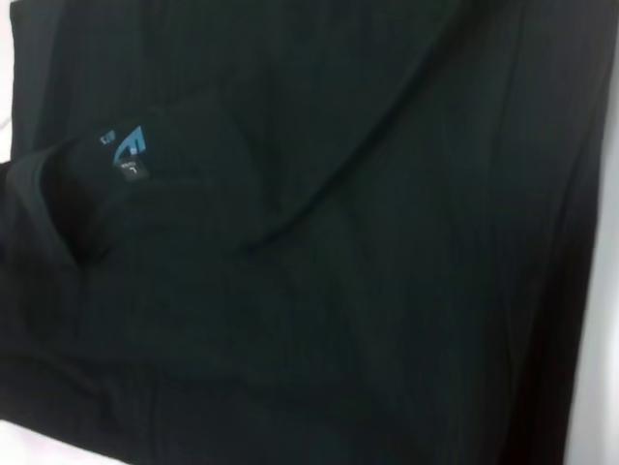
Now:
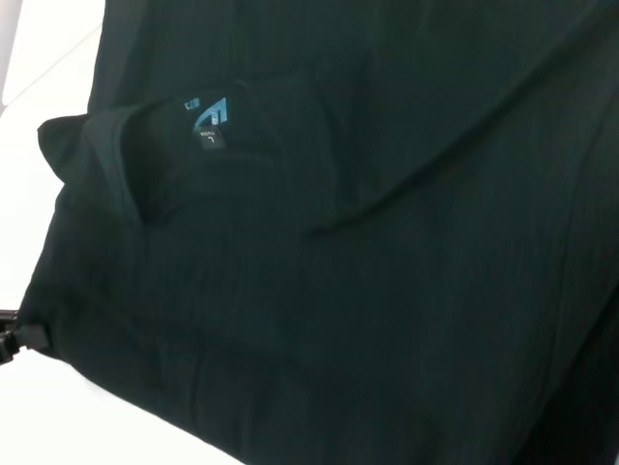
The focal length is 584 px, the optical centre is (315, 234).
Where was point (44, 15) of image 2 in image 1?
out of view
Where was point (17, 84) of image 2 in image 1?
out of view
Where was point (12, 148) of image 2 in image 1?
out of view
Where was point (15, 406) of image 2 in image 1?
out of view
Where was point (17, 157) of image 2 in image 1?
out of view
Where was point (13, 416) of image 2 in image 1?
out of view
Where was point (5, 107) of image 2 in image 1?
out of view
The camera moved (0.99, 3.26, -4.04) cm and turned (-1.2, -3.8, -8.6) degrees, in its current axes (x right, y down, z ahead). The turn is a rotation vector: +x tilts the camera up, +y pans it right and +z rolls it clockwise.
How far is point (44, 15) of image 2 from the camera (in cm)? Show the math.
Match in image 1: out of view, so can't triangulate
Depth by eye ≈ 71.2 cm
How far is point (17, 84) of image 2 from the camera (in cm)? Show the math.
Match in image 1: out of view, so can't triangulate
Depth by eye ≈ 73.0 cm
